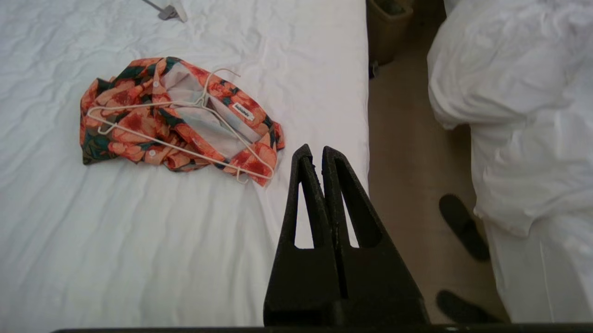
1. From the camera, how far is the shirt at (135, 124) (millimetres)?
~586 mm.
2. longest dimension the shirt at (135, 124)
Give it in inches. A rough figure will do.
~17 in.
